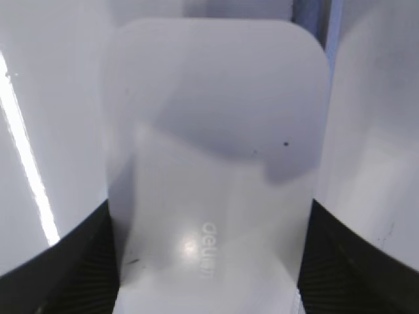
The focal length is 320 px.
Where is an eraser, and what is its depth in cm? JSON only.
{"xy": [216, 164], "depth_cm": 8.9}
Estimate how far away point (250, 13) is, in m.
0.131
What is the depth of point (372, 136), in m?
0.162
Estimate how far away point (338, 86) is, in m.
0.150
